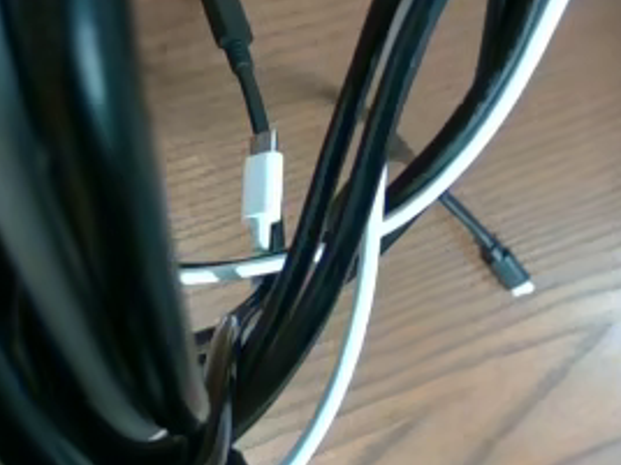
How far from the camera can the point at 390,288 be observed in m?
0.297

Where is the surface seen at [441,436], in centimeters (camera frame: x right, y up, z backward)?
(5.2, -8.4, -32.6)

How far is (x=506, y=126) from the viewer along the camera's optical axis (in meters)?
0.315

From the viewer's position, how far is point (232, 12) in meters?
0.233

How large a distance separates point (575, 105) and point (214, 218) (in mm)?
172

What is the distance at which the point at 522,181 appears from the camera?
1.070 ft

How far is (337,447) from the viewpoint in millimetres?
296

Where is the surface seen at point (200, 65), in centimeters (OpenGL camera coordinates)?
(-3.5, 5.3, -23.7)

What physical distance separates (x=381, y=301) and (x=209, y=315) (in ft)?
0.239

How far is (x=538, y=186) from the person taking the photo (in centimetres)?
33.2

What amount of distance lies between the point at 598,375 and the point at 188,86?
24.6cm

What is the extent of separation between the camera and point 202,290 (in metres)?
0.250

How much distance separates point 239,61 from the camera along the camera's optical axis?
9.24 inches

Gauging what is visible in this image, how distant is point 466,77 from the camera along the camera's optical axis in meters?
0.300

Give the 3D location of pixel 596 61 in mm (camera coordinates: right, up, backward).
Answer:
(116, 72, -338)

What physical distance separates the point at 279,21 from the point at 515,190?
0.426ft
